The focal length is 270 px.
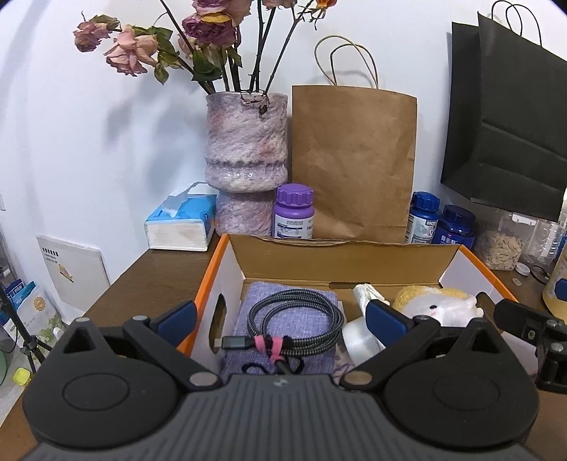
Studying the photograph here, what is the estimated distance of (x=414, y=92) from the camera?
1.242 ft

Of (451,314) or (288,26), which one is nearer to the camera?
(451,314)

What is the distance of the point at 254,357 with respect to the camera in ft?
0.639

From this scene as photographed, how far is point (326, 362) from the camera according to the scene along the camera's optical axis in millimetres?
199

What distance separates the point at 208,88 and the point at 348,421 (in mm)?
410

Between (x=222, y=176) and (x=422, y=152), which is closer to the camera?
(x=222, y=176)

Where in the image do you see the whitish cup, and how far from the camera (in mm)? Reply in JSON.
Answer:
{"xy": [360, 342], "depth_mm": 201}

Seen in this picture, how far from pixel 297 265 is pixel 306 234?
79mm

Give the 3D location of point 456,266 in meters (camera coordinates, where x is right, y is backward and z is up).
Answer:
(0.248, -0.316, -0.042)

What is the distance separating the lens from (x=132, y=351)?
8.1cm

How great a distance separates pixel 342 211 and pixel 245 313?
244 mm

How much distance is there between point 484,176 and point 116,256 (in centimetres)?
88.4

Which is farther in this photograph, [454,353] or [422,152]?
[422,152]

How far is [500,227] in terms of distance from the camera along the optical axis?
1.153 ft

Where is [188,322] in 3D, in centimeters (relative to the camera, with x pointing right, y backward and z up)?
(-4.8, -12.6, -4.4)

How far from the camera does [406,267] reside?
331 millimetres

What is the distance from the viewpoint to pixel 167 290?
1.040 feet

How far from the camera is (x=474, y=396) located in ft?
0.136
